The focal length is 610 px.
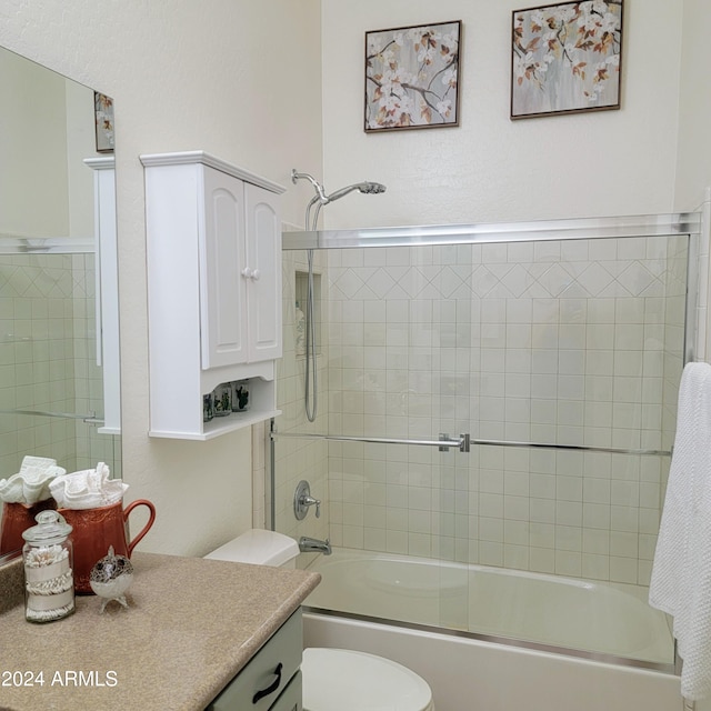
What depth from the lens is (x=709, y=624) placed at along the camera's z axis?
151cm

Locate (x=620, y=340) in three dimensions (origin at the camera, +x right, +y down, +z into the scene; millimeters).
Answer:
(1060, -60, 2459)

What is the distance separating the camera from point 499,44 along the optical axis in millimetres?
2906

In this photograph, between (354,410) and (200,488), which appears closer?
(200,488)

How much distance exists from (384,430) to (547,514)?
2.64 ft

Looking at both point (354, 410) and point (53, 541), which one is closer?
point (53, 541)

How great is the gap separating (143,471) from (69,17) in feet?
3.84

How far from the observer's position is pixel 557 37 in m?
2.81

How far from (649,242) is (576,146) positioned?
84 cm

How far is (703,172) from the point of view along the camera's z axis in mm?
2176

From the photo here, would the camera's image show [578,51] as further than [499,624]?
Yes

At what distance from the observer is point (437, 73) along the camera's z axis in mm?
2988

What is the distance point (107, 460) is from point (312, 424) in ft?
3.72

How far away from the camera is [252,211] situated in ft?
6.39

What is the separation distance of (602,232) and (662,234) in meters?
0.20

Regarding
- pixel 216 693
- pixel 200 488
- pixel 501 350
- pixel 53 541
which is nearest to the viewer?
pixel 216 693

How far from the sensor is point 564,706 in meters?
2.14

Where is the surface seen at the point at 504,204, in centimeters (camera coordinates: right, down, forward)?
(72, -72, 295)

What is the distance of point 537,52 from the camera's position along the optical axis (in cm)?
284

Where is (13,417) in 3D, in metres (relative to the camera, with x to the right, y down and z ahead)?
(-0.72, 0.13, 1.30)

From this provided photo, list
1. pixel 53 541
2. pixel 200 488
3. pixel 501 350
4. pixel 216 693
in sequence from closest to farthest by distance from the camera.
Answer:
1. pixel 216 693
2. pixel 53 541
3. pixel 200 488
4. pixel 501 350

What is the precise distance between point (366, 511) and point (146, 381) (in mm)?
1249

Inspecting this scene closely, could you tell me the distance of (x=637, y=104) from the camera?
274 centimetres
